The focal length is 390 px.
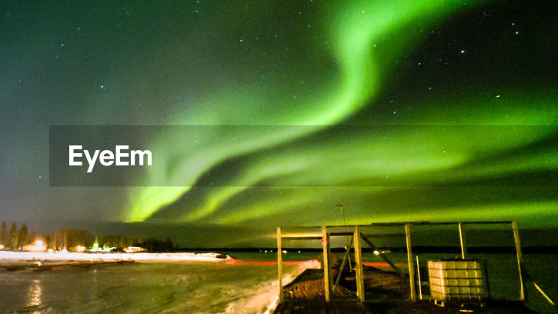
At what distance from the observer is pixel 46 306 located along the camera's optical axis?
22904 millimetres

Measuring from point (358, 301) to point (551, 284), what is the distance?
2109 inches

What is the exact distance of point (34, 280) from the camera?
44133 mm

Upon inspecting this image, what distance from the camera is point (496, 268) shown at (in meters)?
88.9

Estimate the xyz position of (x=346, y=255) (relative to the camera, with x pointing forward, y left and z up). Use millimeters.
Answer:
(19603, -2892, -4763)

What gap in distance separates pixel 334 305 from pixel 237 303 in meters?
13.2

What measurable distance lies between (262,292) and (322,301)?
17.5 m

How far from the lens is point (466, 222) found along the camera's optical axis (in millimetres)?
15940

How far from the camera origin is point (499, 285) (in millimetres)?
46572

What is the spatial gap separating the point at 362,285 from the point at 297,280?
1969 cm

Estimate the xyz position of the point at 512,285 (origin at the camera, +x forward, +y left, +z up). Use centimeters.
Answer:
(4795, -2369, -1392)

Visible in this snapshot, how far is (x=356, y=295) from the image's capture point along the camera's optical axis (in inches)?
777

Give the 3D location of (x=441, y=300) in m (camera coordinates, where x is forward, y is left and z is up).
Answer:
(15.33, -5.41, -5.12)

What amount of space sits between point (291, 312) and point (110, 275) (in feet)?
179

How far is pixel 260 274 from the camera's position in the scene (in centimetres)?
6057

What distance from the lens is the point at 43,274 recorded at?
55.8m

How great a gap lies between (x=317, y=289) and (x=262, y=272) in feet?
148

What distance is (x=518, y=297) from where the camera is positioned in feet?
116
